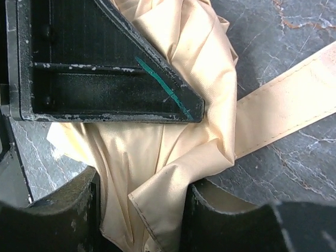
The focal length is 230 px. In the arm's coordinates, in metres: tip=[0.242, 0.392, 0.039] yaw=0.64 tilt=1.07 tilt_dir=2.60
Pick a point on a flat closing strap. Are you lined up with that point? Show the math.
Flat closing strap: at (288, 108)
Going straight down, the gripper lands at: (140, 158)
Offset right in the picture: about 0.082 m
Offset up in the picture: about 0.028 m
Picture right, in the arm's axes = (cos(yaw), sin(yaw)) = (cos(0.64), sin(0.64)) = (0.802, 0.597)
Picture up, in the arm's axes = (-sin(yaw), cos(yaw)) = (-0.597, 0.802)
Move = offset right * picture right + offset up * picture up = 0.082 * (0.802, 0.597) + 0.028 * (-0.597, 0.802) = (0.049, 0.071) m
Target = tip + move = (0.242, 0.392) + (0.049, 0.071) = (0.291, 0.463) m
Length of the move = sqrt(0.049^2 + 0.071^2) = 0.086 m
Lined up (within 0.02 m)? 0.086 >= 0.02, so no
